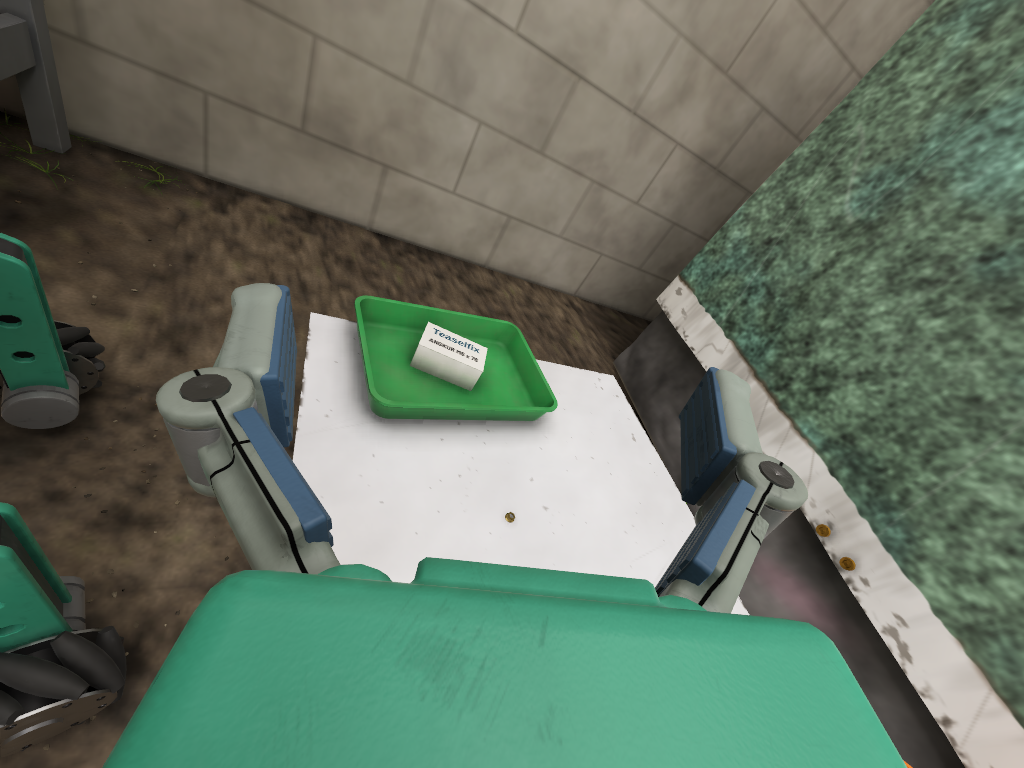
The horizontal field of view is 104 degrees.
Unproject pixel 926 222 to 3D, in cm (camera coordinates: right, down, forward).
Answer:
(71.5, -27.9, 68.7)

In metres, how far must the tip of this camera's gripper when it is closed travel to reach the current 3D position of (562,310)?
1.381

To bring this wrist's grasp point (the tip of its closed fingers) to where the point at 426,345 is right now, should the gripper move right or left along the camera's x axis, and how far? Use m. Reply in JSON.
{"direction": "left", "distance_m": 0.121}

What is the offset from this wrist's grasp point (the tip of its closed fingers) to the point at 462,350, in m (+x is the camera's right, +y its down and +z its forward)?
(-0.073, -0.042, 0.472)

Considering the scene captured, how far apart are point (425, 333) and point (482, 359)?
93 mm

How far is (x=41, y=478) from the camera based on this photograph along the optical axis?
0.470 metres

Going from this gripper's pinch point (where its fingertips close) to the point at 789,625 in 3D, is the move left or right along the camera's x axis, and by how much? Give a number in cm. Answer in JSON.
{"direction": "right", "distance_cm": 3.5}

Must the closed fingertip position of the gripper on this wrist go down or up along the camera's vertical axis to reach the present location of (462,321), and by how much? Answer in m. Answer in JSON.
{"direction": "up", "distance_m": 0.099}

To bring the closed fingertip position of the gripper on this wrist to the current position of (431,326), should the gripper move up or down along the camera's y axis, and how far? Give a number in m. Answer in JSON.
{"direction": "up", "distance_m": 0.079}

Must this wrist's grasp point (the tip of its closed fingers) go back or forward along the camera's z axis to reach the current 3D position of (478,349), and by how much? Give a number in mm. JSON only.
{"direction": "forward", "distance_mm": 493}

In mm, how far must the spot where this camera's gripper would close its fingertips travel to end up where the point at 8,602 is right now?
412

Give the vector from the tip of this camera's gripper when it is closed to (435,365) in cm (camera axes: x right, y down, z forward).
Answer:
(-11.1, -1.9, 45.9)

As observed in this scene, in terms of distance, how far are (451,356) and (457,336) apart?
5.3 cm

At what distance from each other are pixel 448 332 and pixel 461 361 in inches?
2.46

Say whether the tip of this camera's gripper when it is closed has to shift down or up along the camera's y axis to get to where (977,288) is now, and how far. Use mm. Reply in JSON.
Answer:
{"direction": "up", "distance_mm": 139}

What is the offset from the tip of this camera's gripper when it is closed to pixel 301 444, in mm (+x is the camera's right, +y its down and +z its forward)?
(-227, 74, 306)

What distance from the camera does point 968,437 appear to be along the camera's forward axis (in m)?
0.586

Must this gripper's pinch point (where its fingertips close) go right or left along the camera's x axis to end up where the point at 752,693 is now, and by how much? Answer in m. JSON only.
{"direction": "right", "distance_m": 0.026}

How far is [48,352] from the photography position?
43.8cm

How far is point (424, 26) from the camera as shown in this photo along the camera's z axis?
0.906 metres
